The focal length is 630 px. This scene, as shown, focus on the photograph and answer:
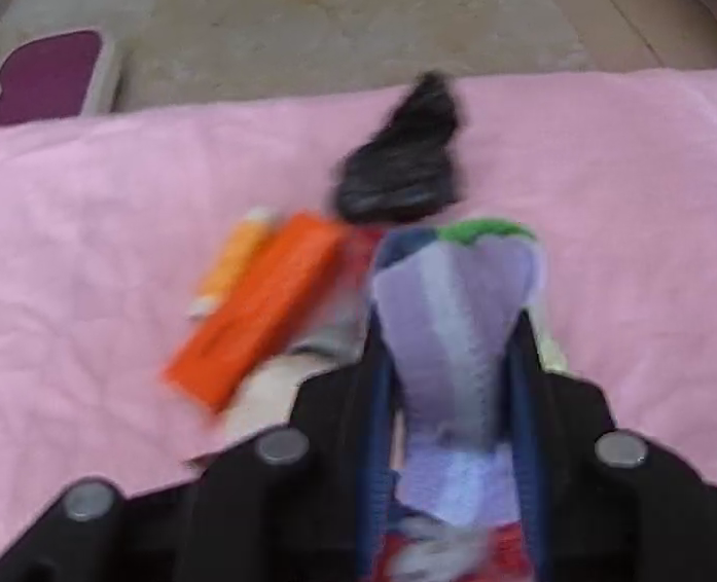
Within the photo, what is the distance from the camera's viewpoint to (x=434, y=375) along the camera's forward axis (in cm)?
11.0

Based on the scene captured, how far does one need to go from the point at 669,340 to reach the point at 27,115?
144.8cm

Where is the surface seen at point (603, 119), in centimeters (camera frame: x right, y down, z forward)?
(12.6, -8.7, 30.1)

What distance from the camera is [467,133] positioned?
0.31 metres

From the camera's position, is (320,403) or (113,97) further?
(113,97)

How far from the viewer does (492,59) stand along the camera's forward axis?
1.52 metres

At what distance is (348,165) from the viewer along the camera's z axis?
25.5cm

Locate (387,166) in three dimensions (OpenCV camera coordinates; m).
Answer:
(0.011, -0.051, 0.254)

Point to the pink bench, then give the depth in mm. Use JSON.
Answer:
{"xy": [26, 355], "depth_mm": 251}

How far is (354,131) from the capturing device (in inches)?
12.36

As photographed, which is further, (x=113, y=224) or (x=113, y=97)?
(x=113, y=97)

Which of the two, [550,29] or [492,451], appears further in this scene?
[550,29]

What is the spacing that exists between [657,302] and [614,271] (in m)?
0.02

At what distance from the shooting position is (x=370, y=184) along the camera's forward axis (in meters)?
0.25

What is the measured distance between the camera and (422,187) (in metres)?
0.26

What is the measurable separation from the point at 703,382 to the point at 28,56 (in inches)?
66.47

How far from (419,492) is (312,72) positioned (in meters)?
1.53

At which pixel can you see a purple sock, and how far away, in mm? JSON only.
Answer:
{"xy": [456, 329], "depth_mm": 110}

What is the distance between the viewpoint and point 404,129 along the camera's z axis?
260 millimetres
